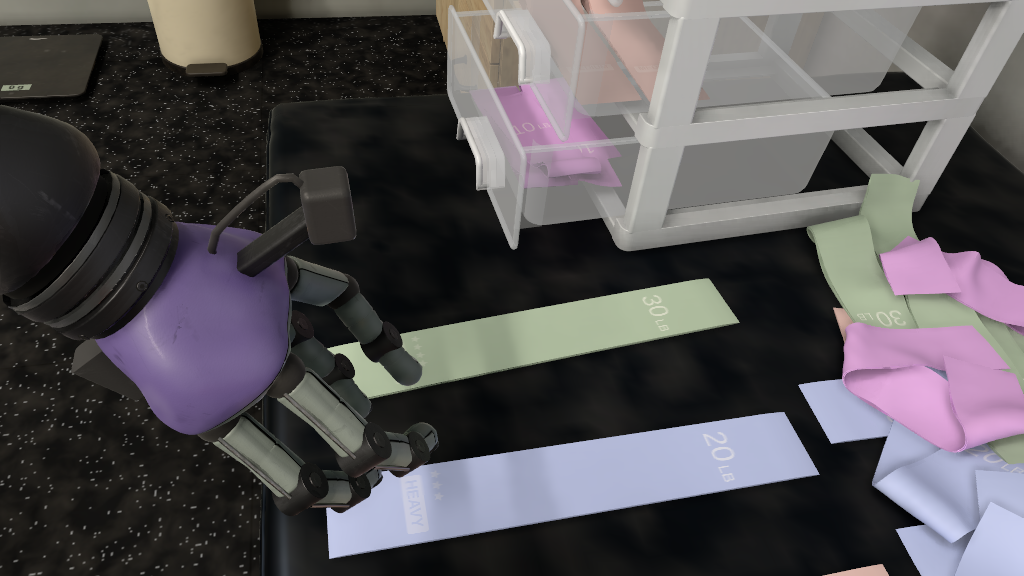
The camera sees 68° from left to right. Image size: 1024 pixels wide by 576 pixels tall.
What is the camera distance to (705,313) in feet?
1.923

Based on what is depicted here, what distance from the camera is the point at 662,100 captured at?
20.99 inches

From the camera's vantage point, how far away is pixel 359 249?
612mm

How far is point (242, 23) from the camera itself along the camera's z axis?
186.3 cm

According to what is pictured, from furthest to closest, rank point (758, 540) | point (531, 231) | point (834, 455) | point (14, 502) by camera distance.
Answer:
point (14, 502) > point (531, 231) > point (834, 455) > point (758, 540)

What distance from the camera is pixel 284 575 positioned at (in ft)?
1.382

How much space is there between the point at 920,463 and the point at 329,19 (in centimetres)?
204.7

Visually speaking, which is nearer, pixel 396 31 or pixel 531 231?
pixel 531 231

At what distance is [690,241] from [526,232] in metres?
0.140

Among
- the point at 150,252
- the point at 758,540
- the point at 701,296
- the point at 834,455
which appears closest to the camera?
the point at 150,252

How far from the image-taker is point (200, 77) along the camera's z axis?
1889 mm

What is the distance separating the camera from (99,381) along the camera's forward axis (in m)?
0.318

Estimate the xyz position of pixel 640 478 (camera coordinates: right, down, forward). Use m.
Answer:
(0.081, 0.120, 0.478)

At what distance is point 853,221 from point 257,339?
53.8 cm

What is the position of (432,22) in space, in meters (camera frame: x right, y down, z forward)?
(-0.230, -0.769, 2.201)

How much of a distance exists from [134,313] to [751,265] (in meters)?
0.494

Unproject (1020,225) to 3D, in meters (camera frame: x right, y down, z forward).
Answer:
(0.470, -0.058, 0.703)

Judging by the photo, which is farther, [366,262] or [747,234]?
[747,234]

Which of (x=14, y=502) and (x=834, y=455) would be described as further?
(x=14, y=502)

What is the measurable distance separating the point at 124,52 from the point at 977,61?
1.972m

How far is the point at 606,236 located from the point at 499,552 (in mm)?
299

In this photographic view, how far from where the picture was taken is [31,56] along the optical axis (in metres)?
1.862

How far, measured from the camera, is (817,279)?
2.061 feet
